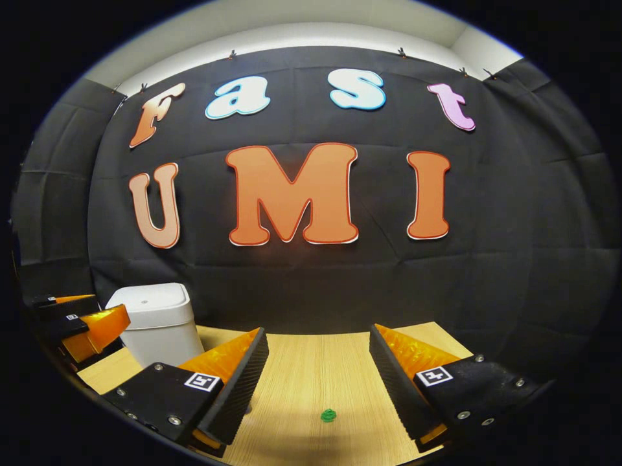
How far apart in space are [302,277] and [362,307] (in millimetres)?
274

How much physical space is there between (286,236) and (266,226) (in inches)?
3.02

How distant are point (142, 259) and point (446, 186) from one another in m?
1.336

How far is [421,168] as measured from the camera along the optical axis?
660 millimetres

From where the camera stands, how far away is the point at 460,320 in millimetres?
766

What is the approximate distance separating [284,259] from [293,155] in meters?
0.405

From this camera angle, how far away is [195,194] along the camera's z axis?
676 millimetres

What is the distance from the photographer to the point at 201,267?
703 mm

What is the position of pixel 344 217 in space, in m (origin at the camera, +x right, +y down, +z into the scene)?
(0.111, -0.060, 0.681)

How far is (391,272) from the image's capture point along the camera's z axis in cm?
71.5

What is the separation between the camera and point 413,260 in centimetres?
71.1

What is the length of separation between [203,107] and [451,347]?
56.44 inches

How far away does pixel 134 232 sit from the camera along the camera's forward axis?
2.237 ft

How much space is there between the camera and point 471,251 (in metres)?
0.712

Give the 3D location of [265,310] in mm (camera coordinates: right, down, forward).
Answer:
(-172, 337, 728)

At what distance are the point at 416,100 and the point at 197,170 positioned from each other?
0.947 meters

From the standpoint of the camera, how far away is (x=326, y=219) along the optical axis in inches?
26.79

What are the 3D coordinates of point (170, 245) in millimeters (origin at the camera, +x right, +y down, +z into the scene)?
(-565, 54, 694)
